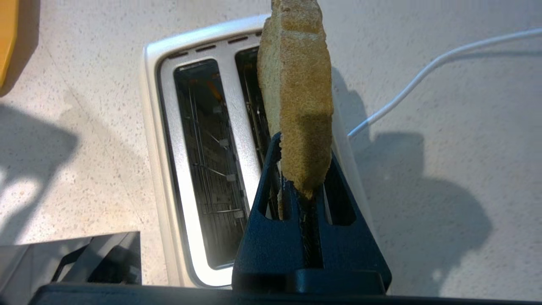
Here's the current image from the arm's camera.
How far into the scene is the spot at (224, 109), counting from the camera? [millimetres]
176 millimetres

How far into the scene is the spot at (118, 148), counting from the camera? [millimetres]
341 millimetres

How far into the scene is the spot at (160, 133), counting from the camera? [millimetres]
167 millimetres

